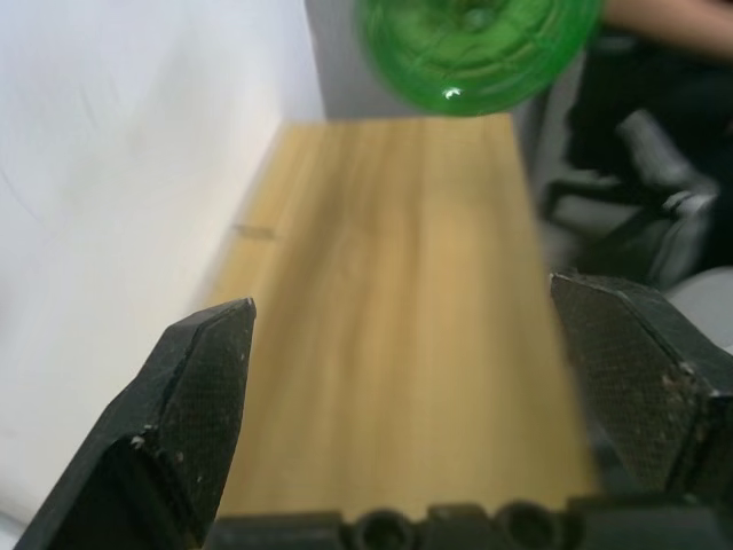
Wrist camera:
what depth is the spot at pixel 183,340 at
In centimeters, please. About 7.6 centimeters
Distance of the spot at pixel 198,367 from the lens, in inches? About 2.9 inches
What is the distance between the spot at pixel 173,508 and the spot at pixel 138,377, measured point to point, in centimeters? About 2.0 centimeters
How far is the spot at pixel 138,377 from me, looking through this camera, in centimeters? About 6.9 centimeters
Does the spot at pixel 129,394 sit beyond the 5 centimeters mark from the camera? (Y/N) Y
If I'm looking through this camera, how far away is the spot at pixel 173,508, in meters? About 0.065 meters
